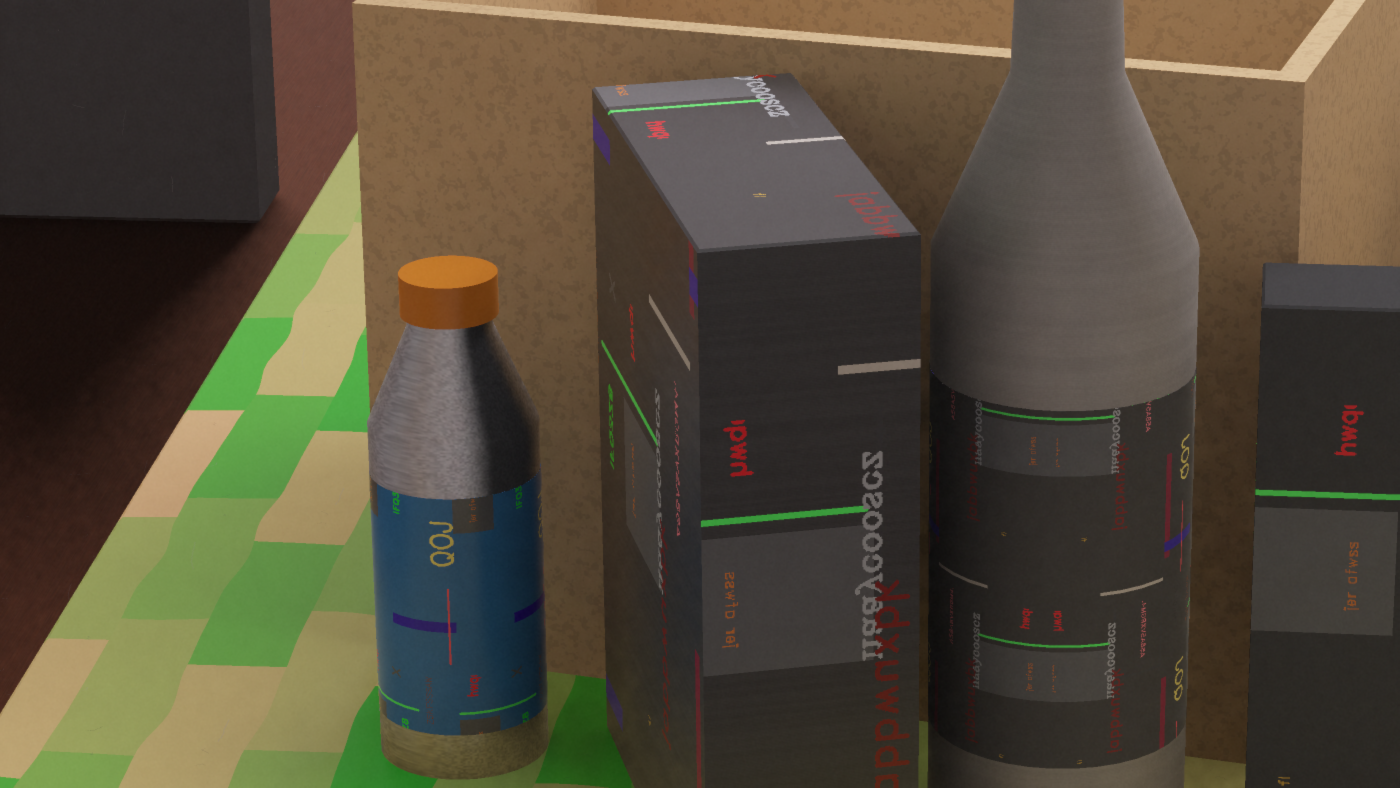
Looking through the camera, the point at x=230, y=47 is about 3.8 meters away.
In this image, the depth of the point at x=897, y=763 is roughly 1.2 meters.
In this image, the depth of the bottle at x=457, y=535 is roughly 1.3 meters.
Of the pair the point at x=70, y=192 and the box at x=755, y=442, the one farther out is the point at x=70, y=192.
